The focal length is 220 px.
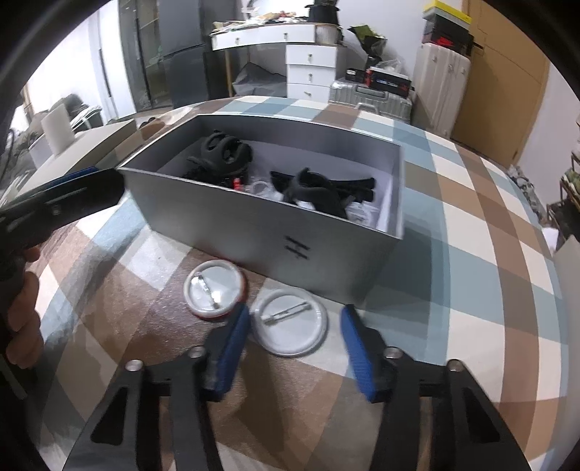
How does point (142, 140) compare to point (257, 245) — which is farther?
point (142, 140)

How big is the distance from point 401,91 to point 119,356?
137.5cm

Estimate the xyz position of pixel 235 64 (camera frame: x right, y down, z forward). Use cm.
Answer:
(-54.3, -164.3, 139.3)

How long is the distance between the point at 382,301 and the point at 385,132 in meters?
0.283

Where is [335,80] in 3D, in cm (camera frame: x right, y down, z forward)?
(22.9, -100.8, 102.3)

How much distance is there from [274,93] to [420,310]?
1.772 m

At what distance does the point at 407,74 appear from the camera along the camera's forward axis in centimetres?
114.6

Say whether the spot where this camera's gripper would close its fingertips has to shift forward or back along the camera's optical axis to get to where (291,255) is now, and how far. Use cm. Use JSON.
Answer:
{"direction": "back", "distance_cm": 1.9}

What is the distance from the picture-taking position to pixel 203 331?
11.7 centimetres

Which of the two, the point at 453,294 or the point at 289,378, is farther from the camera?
the point at 453,294

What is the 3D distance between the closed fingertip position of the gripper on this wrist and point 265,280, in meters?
0.029

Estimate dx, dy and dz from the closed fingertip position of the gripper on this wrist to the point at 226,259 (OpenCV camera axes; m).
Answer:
(-0.048, -0.031, 0.015)

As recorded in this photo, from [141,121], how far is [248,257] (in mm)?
2540

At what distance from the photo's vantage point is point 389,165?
0.146 m

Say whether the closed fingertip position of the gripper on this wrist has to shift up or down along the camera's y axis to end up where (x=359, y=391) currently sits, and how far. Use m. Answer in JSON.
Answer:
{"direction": "down", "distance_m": 0.039}

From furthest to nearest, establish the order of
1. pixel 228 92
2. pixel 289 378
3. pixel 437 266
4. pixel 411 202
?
pixel 228 92 > pixel 411 202 > pixel 437 266 > pixel 289 378

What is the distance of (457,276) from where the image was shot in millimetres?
143

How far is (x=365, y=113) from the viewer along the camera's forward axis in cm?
34.6

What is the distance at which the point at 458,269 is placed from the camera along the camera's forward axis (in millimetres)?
146

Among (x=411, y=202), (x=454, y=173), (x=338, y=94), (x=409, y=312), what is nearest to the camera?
(x=409, y=312)

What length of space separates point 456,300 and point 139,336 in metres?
0.221

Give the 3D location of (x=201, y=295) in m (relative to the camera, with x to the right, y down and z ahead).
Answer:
(-0.059, 0.028, 0.128)

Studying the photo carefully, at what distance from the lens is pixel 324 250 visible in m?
0.098

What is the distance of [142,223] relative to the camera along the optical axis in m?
0.168

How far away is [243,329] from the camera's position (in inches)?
3.98

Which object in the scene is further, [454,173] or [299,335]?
[454,173]

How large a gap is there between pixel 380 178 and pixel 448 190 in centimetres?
13.0
